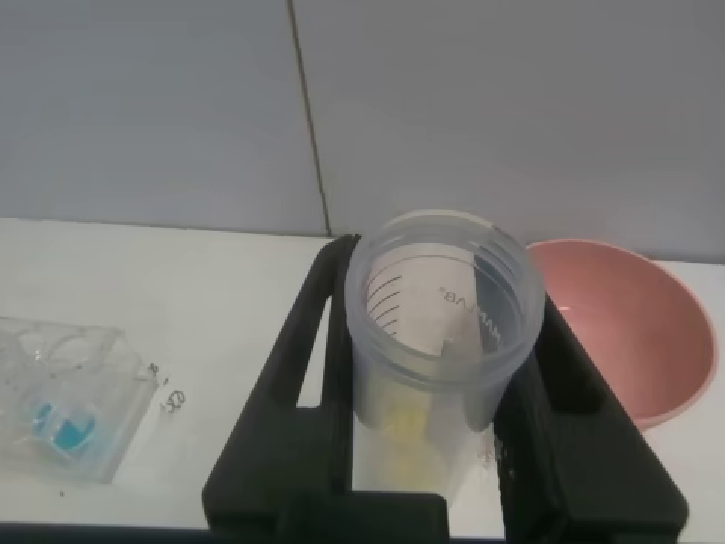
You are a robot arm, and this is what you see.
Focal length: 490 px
Operator: What distance is the point near (2,395) from the camera at, in centimeters? Format: JSON
Robot: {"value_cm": 35}
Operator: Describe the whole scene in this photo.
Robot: A black gripper is around a clear plastic tube with markings on its side, above a white surface. A round pink bowl sits on the right, and a clear plastic item with something blue in it is on the left. A plain grey wall or panel with a vertical seam is behind them.
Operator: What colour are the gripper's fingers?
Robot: The gripper's fingers are black.
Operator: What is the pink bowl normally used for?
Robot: It is normally used for holding things such as food, liquids or small items.
Operator: camera to the point at (163,513) distance pls
In centimeters, please. Format: JSON
Robot: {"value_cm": 32}
